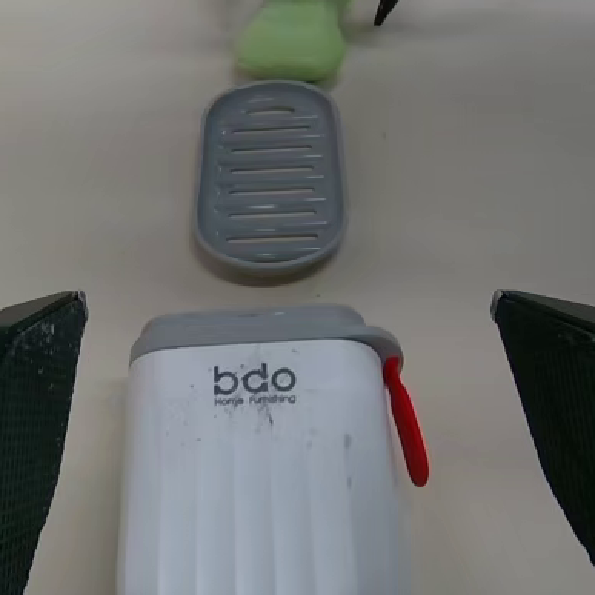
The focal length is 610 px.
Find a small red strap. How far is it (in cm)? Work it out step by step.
Position in the image: (414, 448)
Opposite edges: (389, 360), (424, 484)
Size in pixels = √((424 - 389)² + (484 - 360)²) = 129 px
Real size ≈ 3.3 cm
Depth = focal length · real size / size in pixels = 610 · 3.3 / 129 = 15.6 cm
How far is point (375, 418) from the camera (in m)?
0.136
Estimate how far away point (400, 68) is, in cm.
26.8
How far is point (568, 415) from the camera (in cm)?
8.1
